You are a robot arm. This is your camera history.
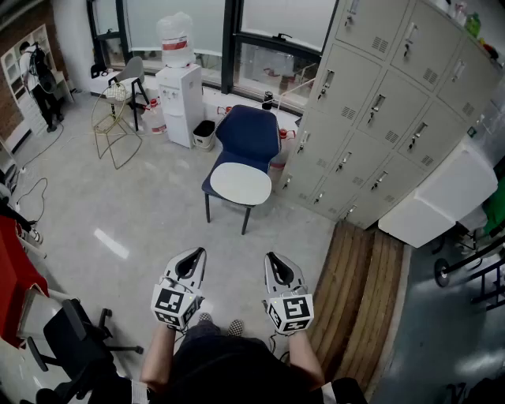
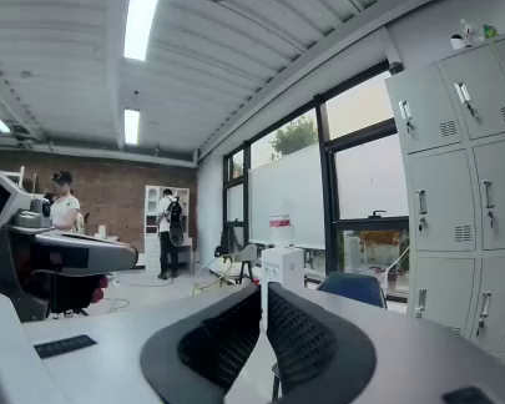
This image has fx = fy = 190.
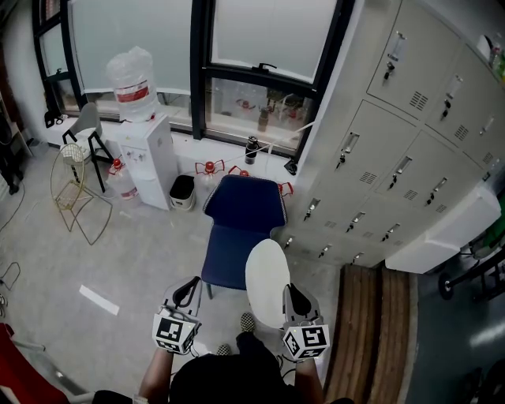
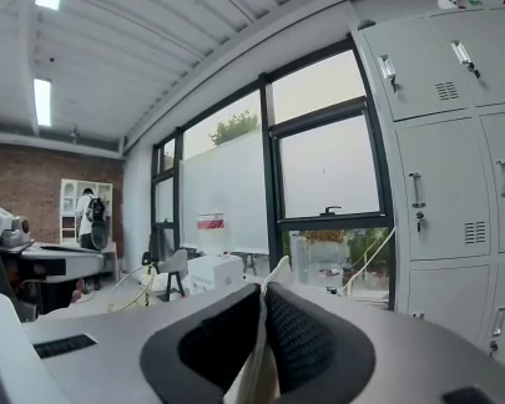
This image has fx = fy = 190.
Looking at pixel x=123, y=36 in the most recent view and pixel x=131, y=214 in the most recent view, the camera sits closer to pixel x=123, y=36 in the most recent view.
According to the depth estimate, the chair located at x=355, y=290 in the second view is 2.9 feet from the camera.
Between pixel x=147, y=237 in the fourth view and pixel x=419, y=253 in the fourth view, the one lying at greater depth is pixel x=147, y=237 in the fourth view.
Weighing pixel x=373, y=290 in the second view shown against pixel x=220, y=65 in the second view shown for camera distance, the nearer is pixel x=373, y=290 in the second view shown.
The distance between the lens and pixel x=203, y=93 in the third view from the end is 8.4 feet.
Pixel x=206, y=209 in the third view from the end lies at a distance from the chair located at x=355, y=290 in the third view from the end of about 12.6 feet.
